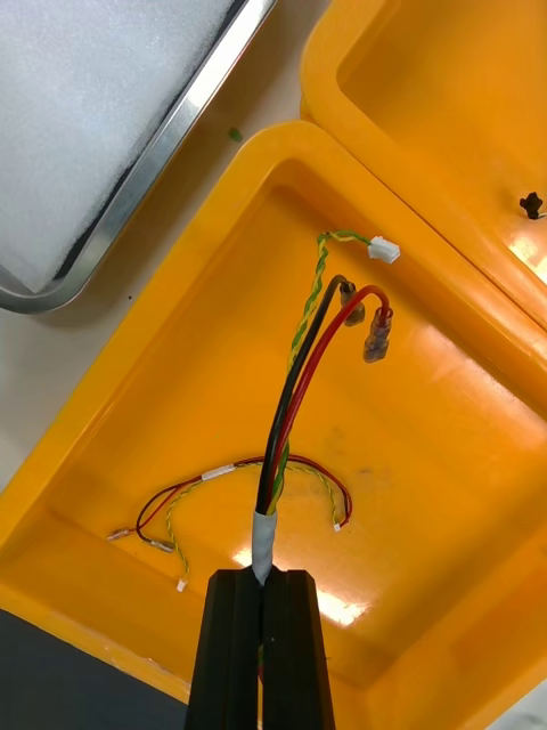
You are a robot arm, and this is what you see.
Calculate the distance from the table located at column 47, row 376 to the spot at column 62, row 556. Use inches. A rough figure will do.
around 5 inches
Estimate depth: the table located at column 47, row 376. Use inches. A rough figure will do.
around 11 inches
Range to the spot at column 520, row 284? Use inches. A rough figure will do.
around 8 inches
